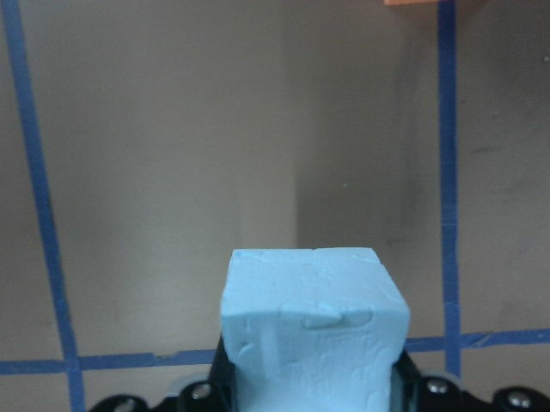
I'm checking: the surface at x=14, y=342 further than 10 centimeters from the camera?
Yes.
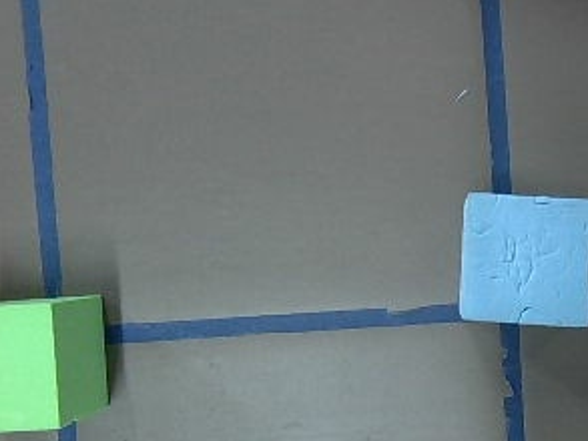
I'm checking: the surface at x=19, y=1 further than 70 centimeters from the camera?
No.
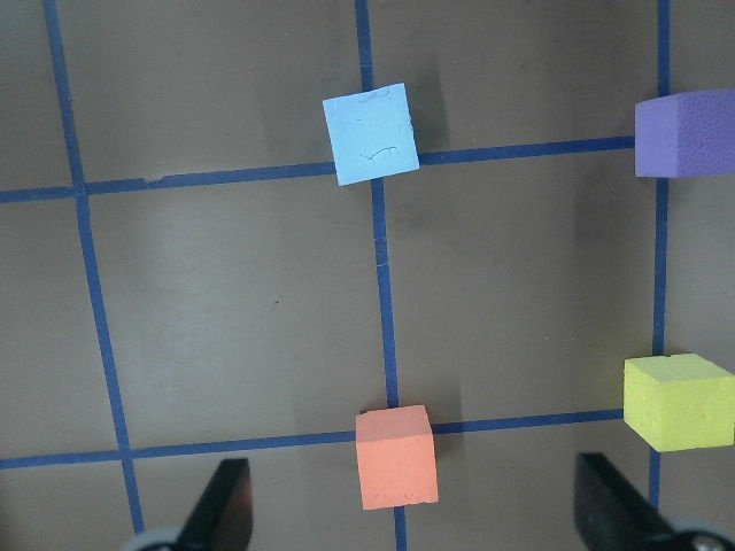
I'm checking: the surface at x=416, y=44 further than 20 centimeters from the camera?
Yes.
